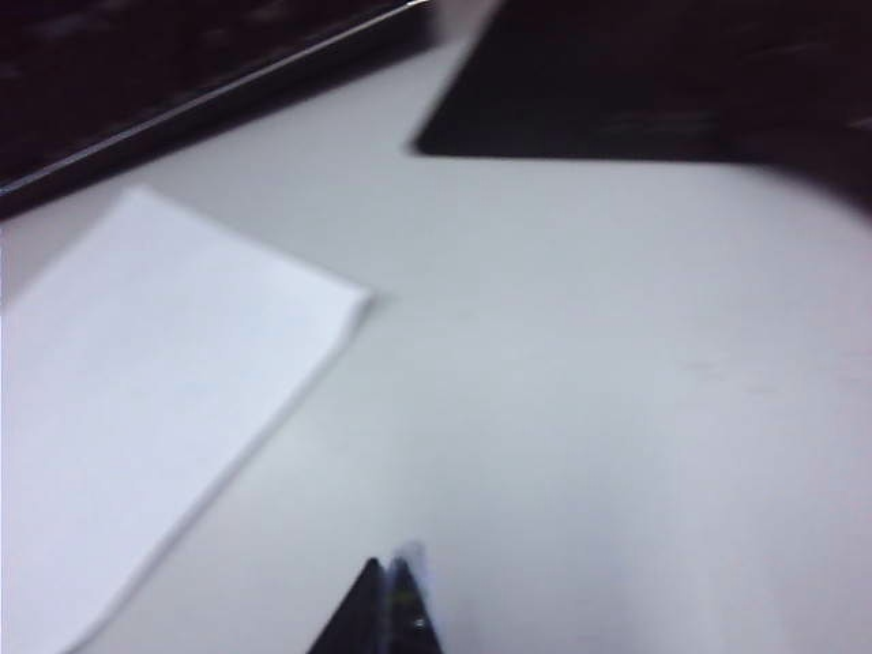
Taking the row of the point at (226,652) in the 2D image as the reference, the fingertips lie above it.
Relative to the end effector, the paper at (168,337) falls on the left.
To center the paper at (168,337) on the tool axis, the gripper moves 0.118 m left and 0.068 m down.
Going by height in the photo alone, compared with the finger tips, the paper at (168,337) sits higher.
